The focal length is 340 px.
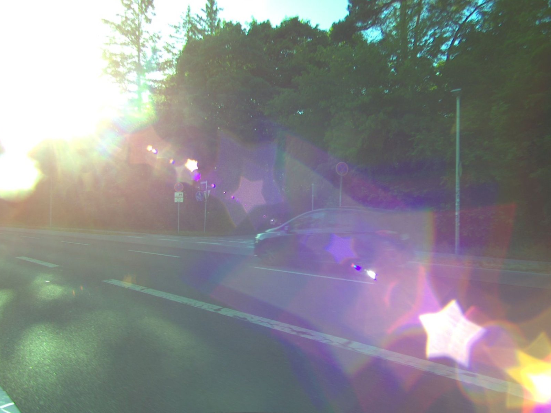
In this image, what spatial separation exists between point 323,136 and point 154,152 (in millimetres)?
12661

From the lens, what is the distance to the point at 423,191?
51.3 ft

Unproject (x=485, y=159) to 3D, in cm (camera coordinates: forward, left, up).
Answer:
(1430, -828, 180)

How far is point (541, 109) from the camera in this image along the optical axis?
45.2 feet

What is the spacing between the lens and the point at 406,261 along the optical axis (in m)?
6.82

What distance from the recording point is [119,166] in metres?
28.0

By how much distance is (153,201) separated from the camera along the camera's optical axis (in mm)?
26819

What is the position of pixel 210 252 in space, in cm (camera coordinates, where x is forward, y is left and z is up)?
(1190, 227, -157)

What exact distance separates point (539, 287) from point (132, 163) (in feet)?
91.5

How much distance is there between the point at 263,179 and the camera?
107 ft

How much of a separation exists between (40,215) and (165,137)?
26.1m

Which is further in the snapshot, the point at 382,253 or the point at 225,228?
the point at 225,228

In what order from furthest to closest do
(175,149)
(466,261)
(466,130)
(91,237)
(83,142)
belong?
(83,142), (175,149), (91,237), (466,130), (466,261)

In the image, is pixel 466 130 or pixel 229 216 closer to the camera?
pixel 466 130

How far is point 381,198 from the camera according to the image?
15205 millimetres

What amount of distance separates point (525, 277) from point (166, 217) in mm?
22335

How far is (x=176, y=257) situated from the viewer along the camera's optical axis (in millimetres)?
10935

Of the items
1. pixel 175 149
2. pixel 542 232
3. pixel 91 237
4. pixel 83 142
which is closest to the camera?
pixel 542 232

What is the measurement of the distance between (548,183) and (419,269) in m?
9.09

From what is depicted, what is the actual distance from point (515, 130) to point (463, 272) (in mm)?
11140

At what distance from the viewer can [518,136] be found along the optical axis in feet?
50.2

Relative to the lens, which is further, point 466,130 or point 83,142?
point 83,142

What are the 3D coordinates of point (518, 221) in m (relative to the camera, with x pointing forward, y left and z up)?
(12.87, -8.58, -0.53)
